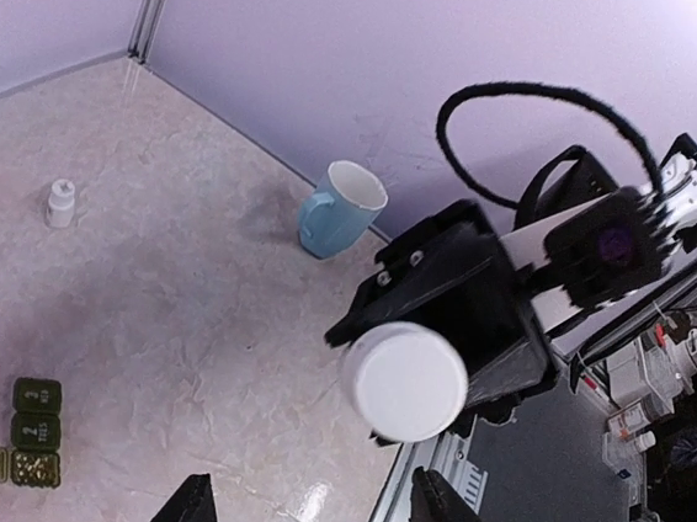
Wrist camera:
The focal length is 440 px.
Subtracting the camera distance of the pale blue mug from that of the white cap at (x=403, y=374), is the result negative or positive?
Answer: negative
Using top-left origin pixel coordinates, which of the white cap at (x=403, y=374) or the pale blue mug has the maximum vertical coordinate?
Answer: the white cap
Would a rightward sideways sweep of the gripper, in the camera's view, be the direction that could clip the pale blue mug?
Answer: yes
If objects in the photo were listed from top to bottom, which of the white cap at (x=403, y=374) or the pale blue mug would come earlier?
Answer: the pale blue mug
